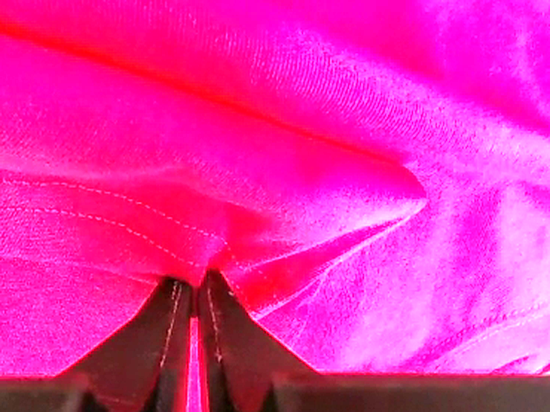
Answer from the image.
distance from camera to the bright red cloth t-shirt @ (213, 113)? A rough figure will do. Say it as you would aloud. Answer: Twelve centimetres.
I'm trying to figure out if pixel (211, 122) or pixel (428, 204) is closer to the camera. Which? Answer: Pixel (211, 122).
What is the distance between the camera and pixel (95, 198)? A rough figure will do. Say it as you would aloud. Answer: Twelve centimetres.
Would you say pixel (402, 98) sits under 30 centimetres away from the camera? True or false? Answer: True.
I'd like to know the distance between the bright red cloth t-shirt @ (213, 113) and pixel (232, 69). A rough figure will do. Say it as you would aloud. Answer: One centimetre.
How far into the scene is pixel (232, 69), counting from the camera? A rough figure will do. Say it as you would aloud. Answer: Eleven centimetres.
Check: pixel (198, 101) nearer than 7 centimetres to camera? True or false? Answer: False.
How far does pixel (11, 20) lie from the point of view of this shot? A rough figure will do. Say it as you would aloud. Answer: Ten centimetres.
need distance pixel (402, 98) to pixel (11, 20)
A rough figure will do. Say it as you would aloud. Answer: Eight centimetres.
